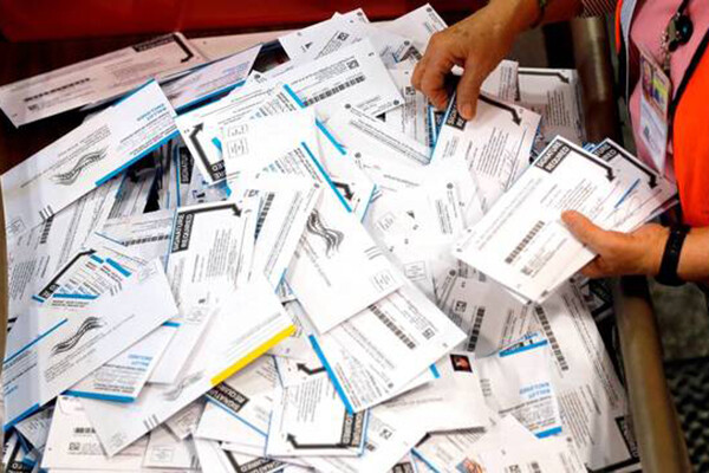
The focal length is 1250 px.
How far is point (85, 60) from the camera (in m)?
1.594
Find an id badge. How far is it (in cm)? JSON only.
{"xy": [655, 109], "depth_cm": 123.2}
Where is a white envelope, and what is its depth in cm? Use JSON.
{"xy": [205, 365], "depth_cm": 125.3}
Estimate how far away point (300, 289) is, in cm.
130.1
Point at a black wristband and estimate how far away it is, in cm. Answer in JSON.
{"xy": [672, 257], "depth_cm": 119.5}
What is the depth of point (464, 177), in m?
1.385
